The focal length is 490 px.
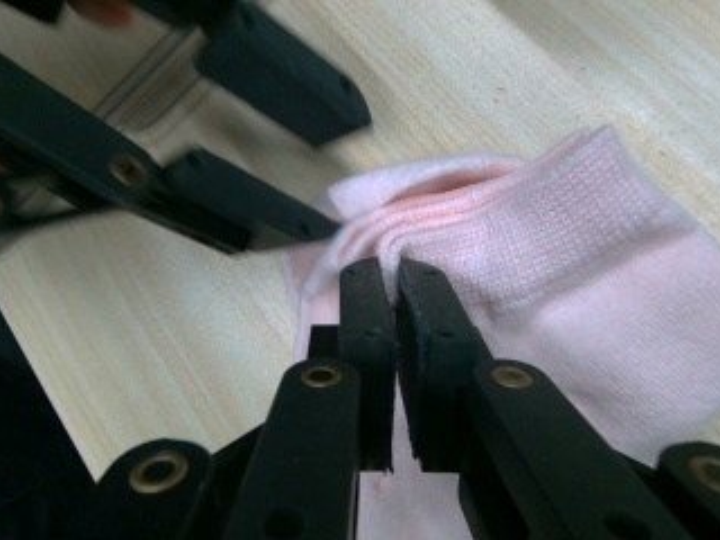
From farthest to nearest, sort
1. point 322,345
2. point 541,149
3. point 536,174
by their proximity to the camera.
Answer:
point 541,149 → point 536,174 → point 322,345

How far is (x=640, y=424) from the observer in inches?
3.63

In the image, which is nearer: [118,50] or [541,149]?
[541,149]

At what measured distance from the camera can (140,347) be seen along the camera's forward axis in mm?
152

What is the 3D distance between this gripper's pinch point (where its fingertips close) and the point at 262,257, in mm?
48

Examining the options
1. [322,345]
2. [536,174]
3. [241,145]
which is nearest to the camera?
[322,345]

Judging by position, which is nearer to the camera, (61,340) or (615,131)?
(615,131)

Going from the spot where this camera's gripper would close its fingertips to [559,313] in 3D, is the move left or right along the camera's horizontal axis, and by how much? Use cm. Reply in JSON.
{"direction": "right", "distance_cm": 3.4}

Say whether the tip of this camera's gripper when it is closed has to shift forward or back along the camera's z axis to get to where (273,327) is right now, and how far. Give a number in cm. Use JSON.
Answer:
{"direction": "forward", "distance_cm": 3.0}

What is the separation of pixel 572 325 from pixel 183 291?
0.361 feet

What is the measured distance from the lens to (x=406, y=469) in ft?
0.342

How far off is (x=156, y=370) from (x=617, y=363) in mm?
126

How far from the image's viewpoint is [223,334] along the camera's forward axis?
146mm

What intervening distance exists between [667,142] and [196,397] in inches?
5.71

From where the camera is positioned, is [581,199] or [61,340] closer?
[581,199]

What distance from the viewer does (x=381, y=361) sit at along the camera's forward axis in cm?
7.1

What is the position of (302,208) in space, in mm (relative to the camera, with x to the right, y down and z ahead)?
(-13, -14, 110)

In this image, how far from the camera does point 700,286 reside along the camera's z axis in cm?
9.5

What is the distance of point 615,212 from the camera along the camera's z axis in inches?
3.81

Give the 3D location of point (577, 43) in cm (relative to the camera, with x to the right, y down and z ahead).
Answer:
(5.6, -5.9, 12.8)

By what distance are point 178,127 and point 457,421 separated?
13.0 centimetres

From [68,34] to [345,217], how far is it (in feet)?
0.441

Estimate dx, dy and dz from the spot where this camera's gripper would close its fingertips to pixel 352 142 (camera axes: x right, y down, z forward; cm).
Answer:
(-0.8, -4.3, 2.8)

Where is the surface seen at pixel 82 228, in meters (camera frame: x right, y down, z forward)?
(-0.093, -0.014, 0.161)

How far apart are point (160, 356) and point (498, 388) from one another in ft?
0.387

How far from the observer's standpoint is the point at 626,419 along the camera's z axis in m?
0.093

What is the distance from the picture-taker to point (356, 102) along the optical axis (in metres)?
0.123
